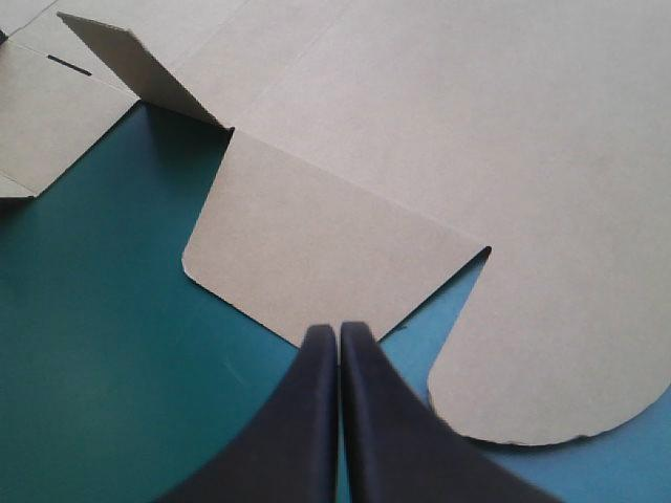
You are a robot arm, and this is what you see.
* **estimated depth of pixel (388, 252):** 29.1 cm
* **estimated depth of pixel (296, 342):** 27.0 cm
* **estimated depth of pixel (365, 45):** 38.8 cm
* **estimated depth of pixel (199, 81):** 38.9 cm
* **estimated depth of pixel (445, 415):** 24.1 cm
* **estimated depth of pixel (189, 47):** 41.2 cm
